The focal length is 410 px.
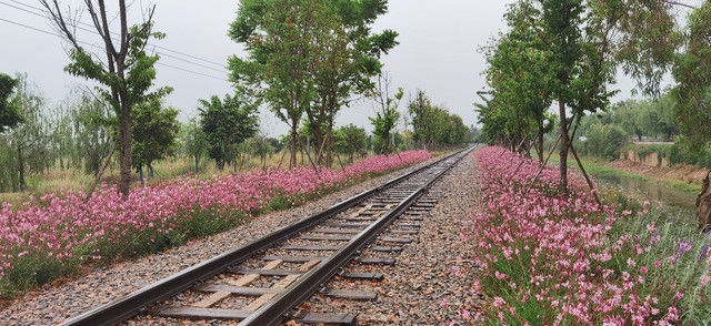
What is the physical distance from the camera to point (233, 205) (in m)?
10.2

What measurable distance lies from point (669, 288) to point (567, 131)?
819 cm

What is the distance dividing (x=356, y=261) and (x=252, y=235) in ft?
9.06

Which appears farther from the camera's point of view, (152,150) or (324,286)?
(152,150)

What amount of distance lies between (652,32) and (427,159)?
99.0 ft

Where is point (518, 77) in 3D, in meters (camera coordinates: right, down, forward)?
(6.43, -3.40, 16.14)

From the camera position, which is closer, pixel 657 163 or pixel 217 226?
pixel 217 226

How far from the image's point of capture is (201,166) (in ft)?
115

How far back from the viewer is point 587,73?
10.6 metres

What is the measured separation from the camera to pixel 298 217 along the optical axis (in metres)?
9.85

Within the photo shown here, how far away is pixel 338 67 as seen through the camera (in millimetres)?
21000

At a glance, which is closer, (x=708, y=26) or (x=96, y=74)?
(x=96, y=74)

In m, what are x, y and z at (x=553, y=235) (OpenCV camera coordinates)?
(2.38, 0.87, 4.91)

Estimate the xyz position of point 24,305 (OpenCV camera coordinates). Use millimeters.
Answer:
(-3901, 1685, 4820)

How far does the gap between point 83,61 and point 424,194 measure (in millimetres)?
10325

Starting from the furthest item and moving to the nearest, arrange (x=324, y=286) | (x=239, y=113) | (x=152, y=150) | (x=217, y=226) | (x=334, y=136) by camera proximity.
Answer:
(x=334, y=136), (x=239, y=113), (x=152, y=150), (x=217, y=226), (x=324, y=286)

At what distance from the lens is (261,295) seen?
472 centimetres

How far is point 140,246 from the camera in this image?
7129 mm

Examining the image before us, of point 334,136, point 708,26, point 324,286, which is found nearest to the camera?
point 324,286

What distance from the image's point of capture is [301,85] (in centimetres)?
1822

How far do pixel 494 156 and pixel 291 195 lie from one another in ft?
80.4

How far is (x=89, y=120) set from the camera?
33.5 ft

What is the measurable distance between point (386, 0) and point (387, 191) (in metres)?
16.5
